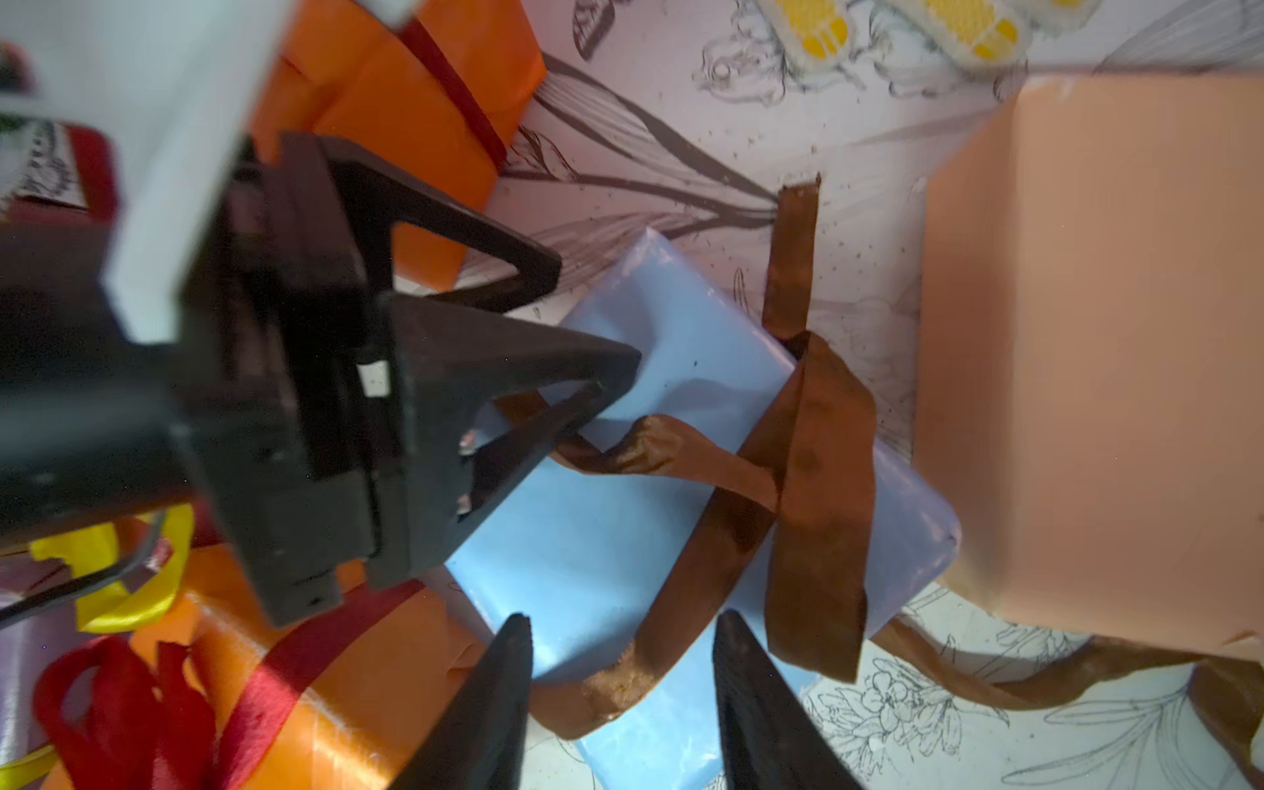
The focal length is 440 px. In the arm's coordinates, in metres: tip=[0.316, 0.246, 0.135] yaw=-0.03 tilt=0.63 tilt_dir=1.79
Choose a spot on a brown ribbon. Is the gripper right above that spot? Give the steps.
Brown ribbon: at (796, 475)
Going straight down, the gripper lands at: (649, 583)
Error right in the image ≈ 0.042 m
Error up in the image ≈ 0.032 m
Image right, in the arm's axes = (cos(yaw), sin(yaw)) = (cos(-0.03), sin(-0.03)) = (1.000, -0.030)
Image up, in the arm's axes = (-sin(yaw), cos(yaw)) = (0.030, 1.000)
Move = error right · image right + error up · image up = 0.042 · (1.000, -0.030) + 0.032 · (0.030, 1.000) = (0.043, 0.031) m
New position = tip + move = (0.316, 0.246) + (0.043, 0.031) = (0.359, 0.277) m
Distance to move = √(0.043² + 0.031²) = 0.053 m
Lined up (within 0.02 m)? 0.053 ≥ 0.02, so no
